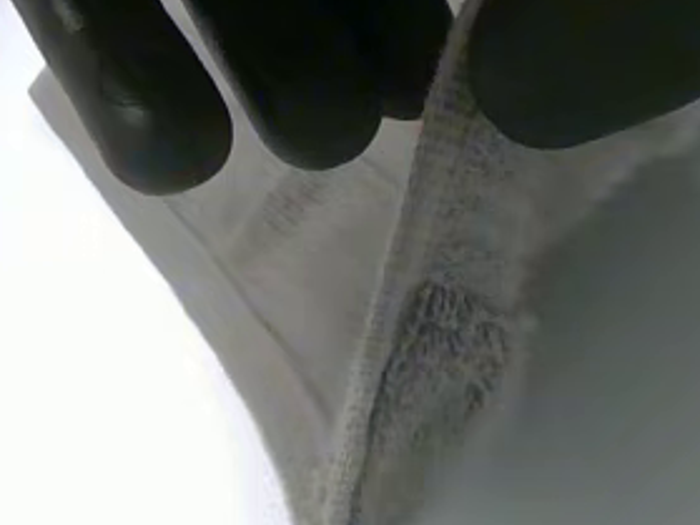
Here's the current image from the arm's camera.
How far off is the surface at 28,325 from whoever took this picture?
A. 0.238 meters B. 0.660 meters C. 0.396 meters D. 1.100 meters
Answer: C. 0.396 meters
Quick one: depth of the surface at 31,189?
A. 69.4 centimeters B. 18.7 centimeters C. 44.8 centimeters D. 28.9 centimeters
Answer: C. 44.8 centimeters
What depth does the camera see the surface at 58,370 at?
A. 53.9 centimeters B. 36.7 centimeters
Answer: B. 36.7 centimeters
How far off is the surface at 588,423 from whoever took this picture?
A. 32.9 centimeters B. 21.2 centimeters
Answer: B. 21.2 centimeters
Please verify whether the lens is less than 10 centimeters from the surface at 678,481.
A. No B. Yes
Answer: A. No
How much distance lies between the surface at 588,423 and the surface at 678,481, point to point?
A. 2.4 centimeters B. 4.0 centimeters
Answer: A. 2.4 centimeters
